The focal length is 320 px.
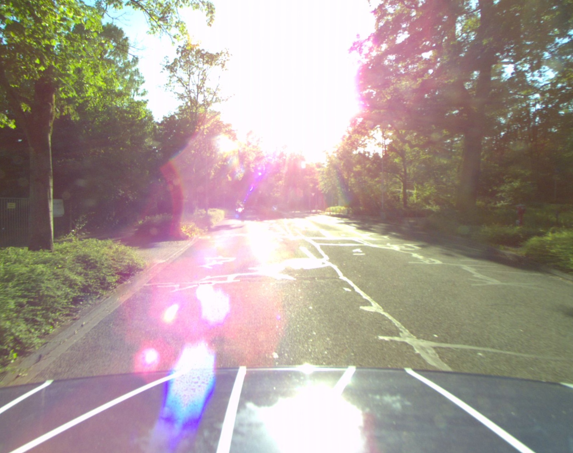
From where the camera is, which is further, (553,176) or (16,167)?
(553,176)

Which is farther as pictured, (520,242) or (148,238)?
(148,238)

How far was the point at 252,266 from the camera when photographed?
31.8 ft

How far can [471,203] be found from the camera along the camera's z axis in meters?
24.1

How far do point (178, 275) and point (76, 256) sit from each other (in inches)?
93.6

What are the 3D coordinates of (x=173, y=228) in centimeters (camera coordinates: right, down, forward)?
(-554, 10, 1490)

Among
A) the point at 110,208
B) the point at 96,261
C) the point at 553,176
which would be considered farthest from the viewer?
the point at 553,176

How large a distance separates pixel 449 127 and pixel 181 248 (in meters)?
16.1

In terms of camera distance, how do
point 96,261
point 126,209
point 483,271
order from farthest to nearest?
point 126,209, point 483,271, point 96,261

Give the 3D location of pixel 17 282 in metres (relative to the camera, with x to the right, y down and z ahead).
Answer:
(-3.73, 0.79, 4.04)

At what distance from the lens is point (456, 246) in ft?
49.6

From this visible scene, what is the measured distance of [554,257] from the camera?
28.9 ft

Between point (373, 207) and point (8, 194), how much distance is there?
36.3m

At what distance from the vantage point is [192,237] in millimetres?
15005

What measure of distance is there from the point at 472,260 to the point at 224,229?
46.1 feet

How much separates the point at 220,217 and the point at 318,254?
67.7 ft

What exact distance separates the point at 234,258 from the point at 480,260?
26.1 ft

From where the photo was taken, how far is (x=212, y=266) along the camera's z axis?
8727mm

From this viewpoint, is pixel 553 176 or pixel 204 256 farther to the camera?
pixel 553 176

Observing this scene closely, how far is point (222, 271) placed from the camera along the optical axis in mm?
8148

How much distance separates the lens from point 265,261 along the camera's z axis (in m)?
10.6

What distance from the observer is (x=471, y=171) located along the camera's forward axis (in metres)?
23.9

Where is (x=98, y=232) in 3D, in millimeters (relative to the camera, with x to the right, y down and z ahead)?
(-10127, 366, 15993)
